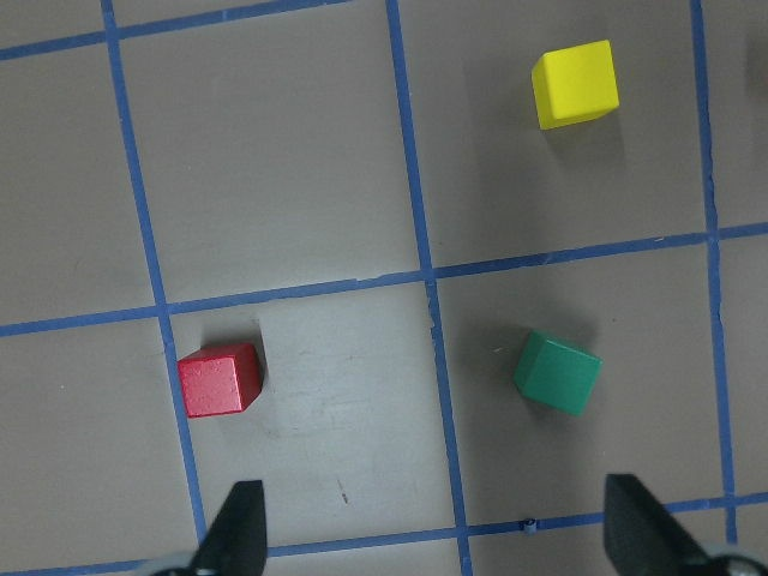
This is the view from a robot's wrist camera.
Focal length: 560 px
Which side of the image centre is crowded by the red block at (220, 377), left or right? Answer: Left
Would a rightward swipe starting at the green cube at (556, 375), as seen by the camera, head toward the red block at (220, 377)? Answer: No
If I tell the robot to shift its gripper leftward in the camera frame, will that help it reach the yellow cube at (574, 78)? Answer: No
